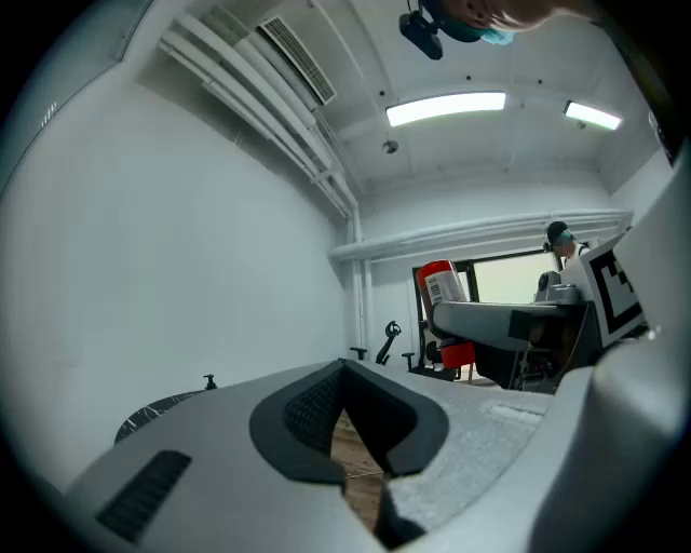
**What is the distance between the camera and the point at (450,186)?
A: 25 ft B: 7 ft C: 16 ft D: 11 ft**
B

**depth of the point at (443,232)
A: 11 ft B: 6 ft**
B

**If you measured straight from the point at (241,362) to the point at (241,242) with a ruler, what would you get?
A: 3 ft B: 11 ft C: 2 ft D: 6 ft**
A

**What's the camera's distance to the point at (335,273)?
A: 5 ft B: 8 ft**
B

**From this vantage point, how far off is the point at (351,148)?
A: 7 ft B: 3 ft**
A

